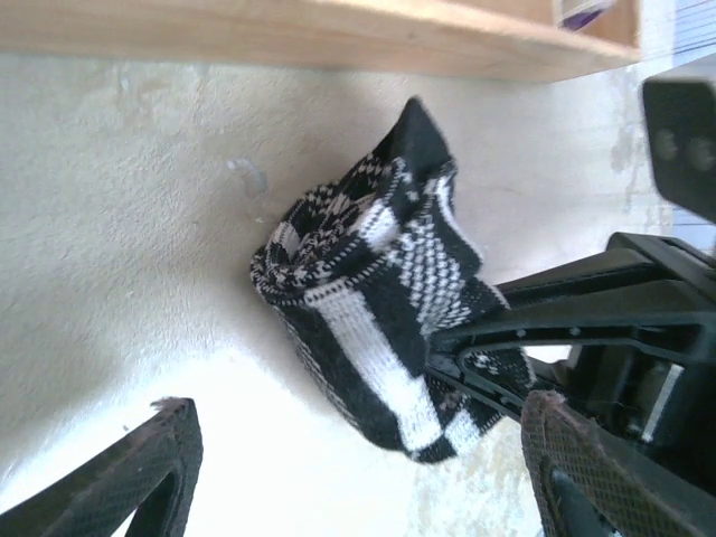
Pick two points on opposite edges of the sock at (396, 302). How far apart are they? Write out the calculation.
Actual size ≈ 5.9 cm
Edges: (303, 361), (475, 253)
Apparent size = sqrt((475 - 303)^2 + (361 - 253)^2) = 203 px
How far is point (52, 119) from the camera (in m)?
0.098
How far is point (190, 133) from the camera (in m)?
0.120
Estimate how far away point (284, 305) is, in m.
0.113
